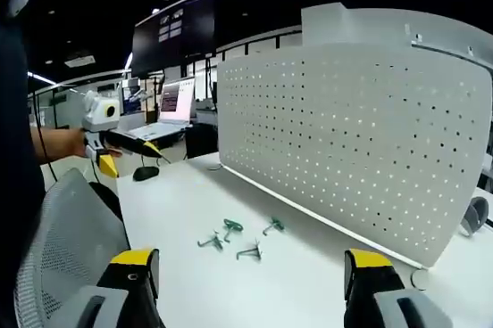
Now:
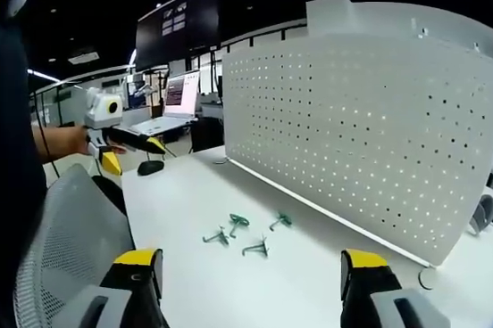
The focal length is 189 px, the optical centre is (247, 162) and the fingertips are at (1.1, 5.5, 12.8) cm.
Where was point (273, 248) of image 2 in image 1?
[266, 252]
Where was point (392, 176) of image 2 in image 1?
[382, 181]
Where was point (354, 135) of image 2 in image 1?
[345, 142]
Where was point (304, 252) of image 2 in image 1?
[296, 256]
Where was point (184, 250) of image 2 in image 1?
[179, 254]
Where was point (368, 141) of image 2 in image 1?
[358, 147]
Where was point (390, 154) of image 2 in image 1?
[380, 160]
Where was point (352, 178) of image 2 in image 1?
[343, 184]
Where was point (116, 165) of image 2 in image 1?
[113, 168]
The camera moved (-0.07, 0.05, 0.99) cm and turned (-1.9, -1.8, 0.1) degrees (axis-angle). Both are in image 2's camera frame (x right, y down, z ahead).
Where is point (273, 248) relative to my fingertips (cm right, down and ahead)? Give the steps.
Match in image 1: (266, 252)
Lens distortion: small
With the camera's turn undone = (266, 252) rotated by (1.9, 1.8, -0.1) degrees = (272, 245)
Shift in y = 245 - 248 = -3 px, too small to triangulate
Depth ≈ 30.5 cm
Right of the camera ≈ 4.4 cm
Down from the camera ≈ 15.1 cm
Offset = (right, down, depth) - fingertips = (4.4, 15.1, 30.5) - (1.1, 5.5, 12.8) = (3.3, 9.6, 17.7) cm
Between the fingers? no
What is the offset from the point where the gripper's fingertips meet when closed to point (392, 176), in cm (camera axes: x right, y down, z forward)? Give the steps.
Match in image 1: (382, 181)
Lens distortion: too large to triangulate
Depth ≈ 25.0 cm
Right of the camera ≈ 24.3 cm
Down from the camera ≈ 2.4 cm
Offset = (right, down, depth) - fingertips = (24.3, 2.4, 25.0) - (1.1, 5.5, 12.8) = (23.2, -3.1, 12.2) cm
Between the fingers? no
